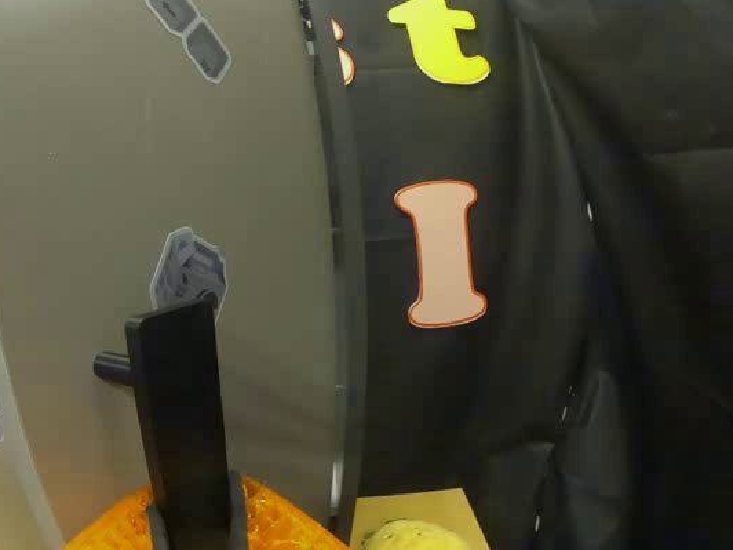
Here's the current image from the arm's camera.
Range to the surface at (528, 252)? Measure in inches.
35.7 inches

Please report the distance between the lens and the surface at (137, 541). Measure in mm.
83 millimeters

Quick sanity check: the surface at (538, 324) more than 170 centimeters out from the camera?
No

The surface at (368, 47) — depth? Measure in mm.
865 millimeters

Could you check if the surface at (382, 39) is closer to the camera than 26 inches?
No

